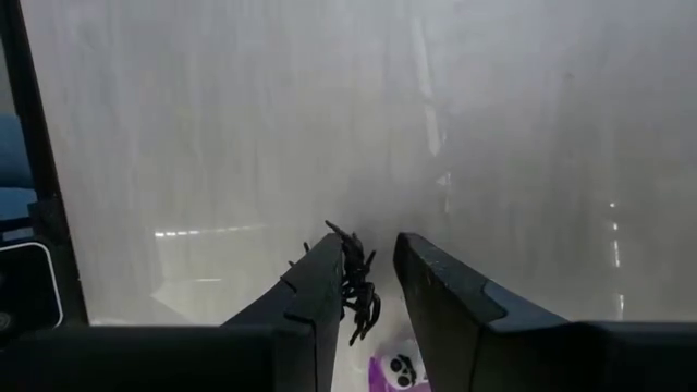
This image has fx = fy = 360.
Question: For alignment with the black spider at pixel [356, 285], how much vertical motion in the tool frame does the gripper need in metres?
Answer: Target offset 0.005 m down.

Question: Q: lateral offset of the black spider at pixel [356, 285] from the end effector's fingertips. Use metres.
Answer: Best guess: 0.008 m left.

